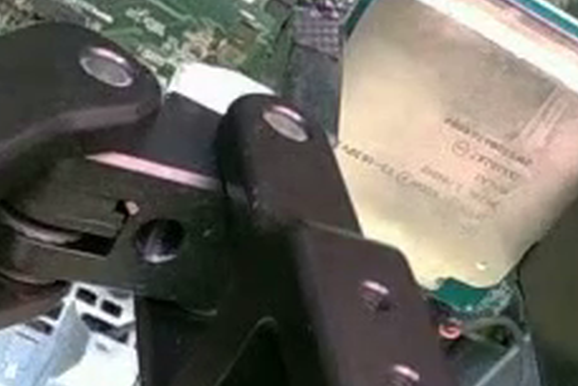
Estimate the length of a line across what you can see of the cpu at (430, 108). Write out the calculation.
Actual size ≈ 4.2 cm
Opposite edges: (341, 52), (574, 198)
Apparent size = √((574 - 341)² + (198 - 52)²) = 275 px
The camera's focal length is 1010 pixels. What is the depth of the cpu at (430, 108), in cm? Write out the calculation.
Distance = focal length × actual size / apparent size = 1010 × 4.2 / 275 = 15.4 cm
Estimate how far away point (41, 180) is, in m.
0.097
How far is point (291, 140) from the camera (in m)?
0.109
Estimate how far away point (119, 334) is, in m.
0.290
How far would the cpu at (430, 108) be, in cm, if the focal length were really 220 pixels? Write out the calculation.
Distance = focal length × actual size / apparent size = 220 × 4.2 / 275 = 3.4 cm
